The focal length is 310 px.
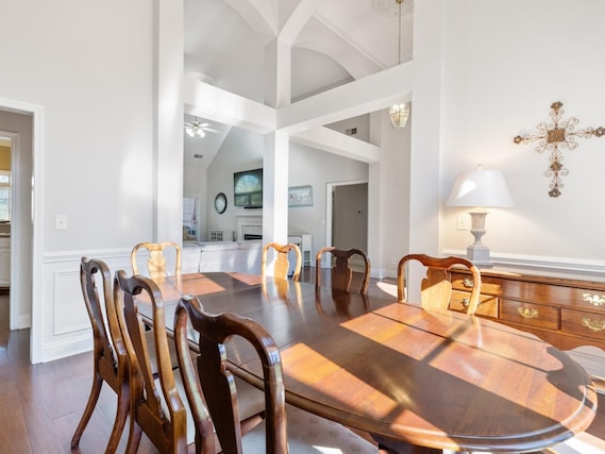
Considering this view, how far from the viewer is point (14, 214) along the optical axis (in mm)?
3062

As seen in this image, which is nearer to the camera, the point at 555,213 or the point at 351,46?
the point at 555,213

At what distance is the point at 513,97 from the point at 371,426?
8.39 feet

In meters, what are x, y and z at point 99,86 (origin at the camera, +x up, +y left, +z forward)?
(1.26, 1.82, 2.70)

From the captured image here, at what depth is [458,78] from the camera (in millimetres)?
2525

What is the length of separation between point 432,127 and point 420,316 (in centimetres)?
176

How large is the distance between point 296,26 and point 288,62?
0.43 m

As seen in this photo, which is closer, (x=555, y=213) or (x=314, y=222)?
(x=555, y=213)

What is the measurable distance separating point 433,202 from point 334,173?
467 cm

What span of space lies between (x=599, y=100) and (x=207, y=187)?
368 inches

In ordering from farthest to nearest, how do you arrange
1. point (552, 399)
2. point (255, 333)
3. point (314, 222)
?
1. point (314, 222)
2. point (552, 399)
3. point (255, 333)

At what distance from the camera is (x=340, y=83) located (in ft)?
20.4

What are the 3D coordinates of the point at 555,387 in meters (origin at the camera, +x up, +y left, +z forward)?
(-0.41, -0.65, 0.82)

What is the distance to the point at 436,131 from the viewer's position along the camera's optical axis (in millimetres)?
2536

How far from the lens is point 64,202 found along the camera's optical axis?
99.3 inches

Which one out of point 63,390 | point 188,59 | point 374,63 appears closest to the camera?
point 63,390

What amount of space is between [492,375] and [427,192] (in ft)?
6.24

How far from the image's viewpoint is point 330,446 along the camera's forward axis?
1428mm

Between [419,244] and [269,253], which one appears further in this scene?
[269,253]

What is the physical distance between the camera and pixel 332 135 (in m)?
5.00

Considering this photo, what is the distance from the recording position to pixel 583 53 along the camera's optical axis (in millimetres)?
2062

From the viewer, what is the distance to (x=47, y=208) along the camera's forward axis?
243cm

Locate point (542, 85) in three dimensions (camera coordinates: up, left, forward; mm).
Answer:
(977, -1656, 2198)
